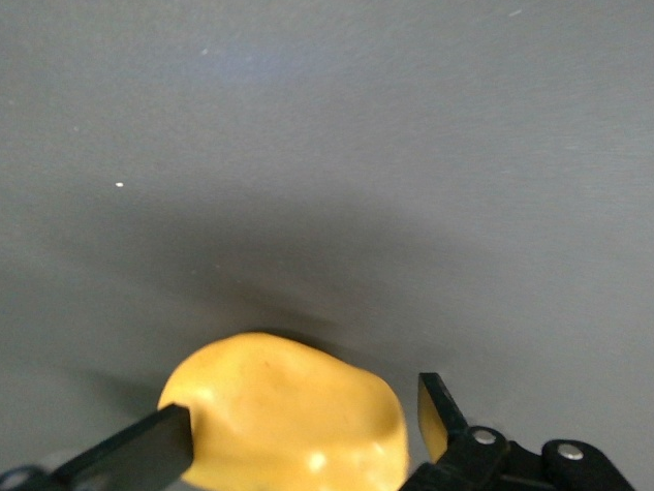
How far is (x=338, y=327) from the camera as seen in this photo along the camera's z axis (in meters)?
0.173

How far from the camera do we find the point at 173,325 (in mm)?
163

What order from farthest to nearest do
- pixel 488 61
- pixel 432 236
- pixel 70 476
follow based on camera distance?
1. pixel 432 236
2. pixel 488 61
3. pixel 70 476

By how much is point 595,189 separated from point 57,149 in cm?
20.8

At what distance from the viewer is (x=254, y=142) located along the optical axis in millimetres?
143

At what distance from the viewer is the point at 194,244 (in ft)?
0.501

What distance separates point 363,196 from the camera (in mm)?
155

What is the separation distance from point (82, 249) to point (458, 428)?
5.61 inches

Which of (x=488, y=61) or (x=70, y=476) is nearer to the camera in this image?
(x=70, y=476)

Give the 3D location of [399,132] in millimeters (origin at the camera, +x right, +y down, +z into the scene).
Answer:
(27, -42, 149)

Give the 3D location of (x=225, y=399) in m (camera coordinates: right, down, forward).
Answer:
(-0.034, 0.052, 0.134)

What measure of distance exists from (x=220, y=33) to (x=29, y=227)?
96 mm

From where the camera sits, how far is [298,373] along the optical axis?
0.144 m

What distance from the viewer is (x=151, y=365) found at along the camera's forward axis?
16.7 centimetres

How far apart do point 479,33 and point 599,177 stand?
80 mm

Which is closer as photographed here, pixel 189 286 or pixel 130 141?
pixel 130 141

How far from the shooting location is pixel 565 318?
0.189 meters

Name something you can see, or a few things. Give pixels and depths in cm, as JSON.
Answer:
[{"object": "potato", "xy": [291, 415], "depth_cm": 13.5}]
